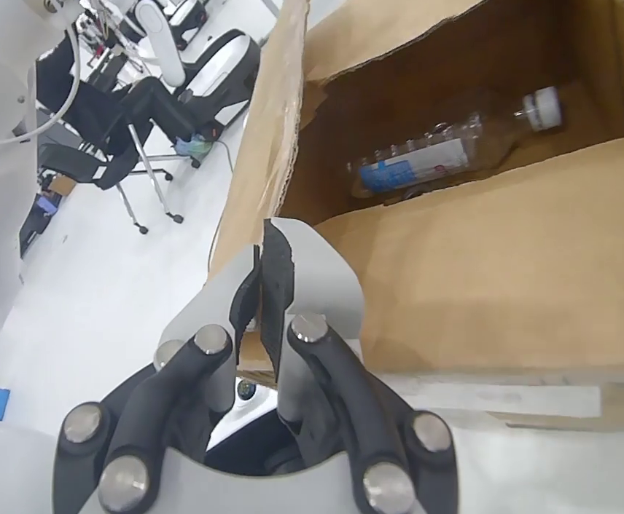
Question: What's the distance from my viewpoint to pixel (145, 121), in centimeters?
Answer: 194.1 centimeters

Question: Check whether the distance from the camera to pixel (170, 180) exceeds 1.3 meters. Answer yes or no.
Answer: yes

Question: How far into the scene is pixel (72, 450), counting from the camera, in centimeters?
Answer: 5.9 centimeters

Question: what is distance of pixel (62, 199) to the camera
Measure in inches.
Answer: 165.8 inches

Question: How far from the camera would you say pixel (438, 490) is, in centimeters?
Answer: 6.5 centimeters

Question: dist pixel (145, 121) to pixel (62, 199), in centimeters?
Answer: 325.9 centimeters

